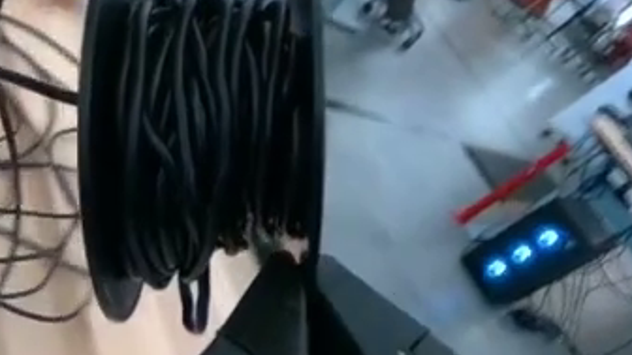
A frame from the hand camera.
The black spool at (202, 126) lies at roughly 0.10 m from the camera.
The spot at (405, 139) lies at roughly 3.10 m from the camera.
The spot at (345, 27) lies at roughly 3.50 m from the camera.
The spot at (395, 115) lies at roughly 3.20 m from the camera.
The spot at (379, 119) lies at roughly 3.01 m from the camera.
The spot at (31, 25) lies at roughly 0.39 m from the camera.
